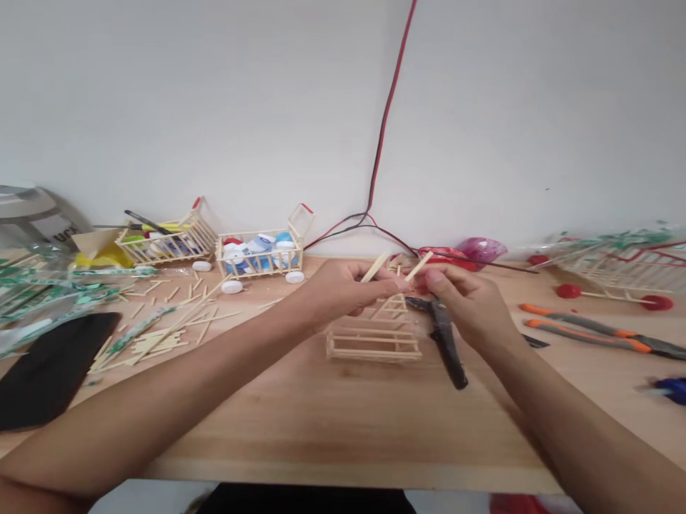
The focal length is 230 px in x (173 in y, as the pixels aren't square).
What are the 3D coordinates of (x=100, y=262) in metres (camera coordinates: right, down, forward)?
(-0.403, 0.012, 0.332)

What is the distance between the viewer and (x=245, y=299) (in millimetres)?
358

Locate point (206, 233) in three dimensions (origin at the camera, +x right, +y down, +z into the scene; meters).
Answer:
(-0.245, -0.055, 0.380)

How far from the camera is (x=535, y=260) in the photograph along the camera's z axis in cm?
52.0

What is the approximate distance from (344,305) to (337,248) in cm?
32.4

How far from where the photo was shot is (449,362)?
297mm

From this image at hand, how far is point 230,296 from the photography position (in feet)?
1.168

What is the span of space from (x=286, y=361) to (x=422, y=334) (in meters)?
0.195

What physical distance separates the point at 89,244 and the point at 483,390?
60.9 cm

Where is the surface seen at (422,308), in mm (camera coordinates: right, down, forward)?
(123, 108, 375)

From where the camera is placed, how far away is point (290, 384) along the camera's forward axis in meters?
0.259

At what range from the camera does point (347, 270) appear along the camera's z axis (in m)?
0.220

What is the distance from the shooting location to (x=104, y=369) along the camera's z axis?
0.774 ft

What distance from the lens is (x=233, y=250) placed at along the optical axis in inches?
13.70

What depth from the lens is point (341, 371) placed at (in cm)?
28.3

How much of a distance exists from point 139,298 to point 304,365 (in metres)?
0.304
